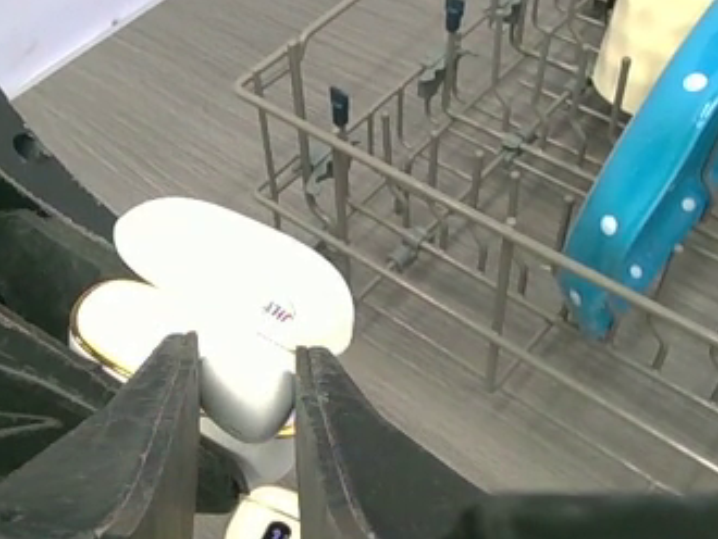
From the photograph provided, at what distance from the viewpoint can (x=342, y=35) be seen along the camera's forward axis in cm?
67.7

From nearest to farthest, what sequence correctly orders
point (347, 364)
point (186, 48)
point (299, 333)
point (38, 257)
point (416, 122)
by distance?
point (299, 333)
point (38, 257)
point (347, 364)
point (416, 122)
point (186, 48)

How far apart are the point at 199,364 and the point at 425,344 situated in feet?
1.164

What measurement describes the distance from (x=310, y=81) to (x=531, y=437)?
0.324m

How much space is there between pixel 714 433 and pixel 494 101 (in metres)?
0.275

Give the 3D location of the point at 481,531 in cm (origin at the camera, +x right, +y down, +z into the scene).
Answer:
(0.5, 1.1, 3.8)

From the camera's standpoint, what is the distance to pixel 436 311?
1.645 feet

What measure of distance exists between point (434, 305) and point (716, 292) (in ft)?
0.544

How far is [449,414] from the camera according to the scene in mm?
461

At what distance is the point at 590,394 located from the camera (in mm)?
424

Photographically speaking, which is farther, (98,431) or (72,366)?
(72,366)

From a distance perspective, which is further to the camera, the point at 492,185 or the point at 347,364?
the point at 492,185

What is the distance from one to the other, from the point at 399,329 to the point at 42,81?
0.371 m

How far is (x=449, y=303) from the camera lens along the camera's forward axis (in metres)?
0.505

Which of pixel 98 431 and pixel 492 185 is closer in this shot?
pixel 98 431

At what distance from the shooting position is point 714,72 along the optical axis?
0.302m

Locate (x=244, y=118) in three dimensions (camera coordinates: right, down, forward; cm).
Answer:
(-8.4, -11.1, 62.0)

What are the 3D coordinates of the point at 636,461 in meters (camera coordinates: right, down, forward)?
(0.136, 0.095, 0.439)

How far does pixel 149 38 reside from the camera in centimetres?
68.9

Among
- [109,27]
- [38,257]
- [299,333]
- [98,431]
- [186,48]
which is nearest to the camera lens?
[98,431]

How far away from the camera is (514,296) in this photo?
1.626 feet

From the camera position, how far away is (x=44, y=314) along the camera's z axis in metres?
0.189
